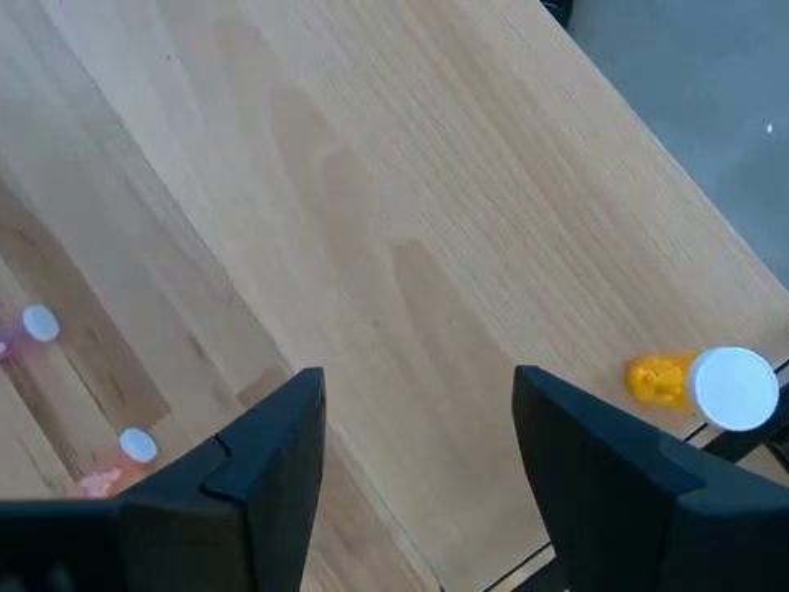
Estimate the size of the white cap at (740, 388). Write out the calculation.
True size ≈ 2.8 cm
Opposite edges: (687, 388), (778, 388)
Apparent size = 778 - 687 = 91 px
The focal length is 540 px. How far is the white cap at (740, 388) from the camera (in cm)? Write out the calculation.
Depth = focal length · true size / apparent size = 540 · 2.8 / 91 = 16.6 cm
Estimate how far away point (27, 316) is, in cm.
38.8
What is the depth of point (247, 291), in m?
0.242
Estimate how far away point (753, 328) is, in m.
0.232
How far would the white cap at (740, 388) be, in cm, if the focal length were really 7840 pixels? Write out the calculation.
Depth = focal length · true size / apparent size = 7840 · 2.8 / 91 = 241.2 cm
